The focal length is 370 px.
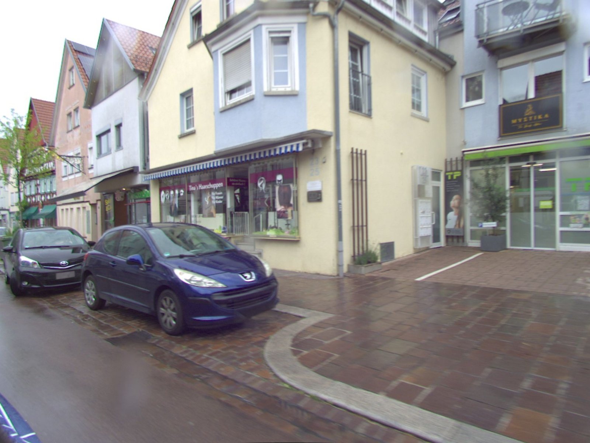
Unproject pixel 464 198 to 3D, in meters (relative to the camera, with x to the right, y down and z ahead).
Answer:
(5.62, -0.74, 12.32)

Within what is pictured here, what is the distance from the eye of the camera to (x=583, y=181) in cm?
1036

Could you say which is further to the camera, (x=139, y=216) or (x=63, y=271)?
(x=139, y=216)

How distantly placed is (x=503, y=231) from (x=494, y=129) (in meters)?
3.17

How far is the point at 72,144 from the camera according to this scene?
24.9 meters

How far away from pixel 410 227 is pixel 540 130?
15.2ft

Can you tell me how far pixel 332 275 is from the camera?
8598 millimetres

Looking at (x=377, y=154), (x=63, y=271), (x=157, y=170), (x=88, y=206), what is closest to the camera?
(x=63, y=271)

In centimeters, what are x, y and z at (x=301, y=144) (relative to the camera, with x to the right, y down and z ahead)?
(15, -174, 860)

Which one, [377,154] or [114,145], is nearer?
[377,154]

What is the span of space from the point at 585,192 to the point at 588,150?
44.3 inches

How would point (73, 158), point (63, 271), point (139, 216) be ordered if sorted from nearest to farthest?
1. point (63, 271)
2. point (139, 216)
3. point (73, 158)

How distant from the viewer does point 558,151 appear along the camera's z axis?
420 inches

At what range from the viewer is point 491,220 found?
452 inches

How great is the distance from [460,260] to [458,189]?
3.42 meters

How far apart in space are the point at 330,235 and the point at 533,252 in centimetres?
636

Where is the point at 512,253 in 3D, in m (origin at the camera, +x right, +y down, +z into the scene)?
(6.04, 0.87, 10.33)

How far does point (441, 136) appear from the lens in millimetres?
12514

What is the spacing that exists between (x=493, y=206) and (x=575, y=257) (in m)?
2.46

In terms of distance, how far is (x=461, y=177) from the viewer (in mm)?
12395

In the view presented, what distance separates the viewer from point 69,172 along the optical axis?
25846mm

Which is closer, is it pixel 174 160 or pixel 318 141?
pixel 318 141

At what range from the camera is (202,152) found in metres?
12.4
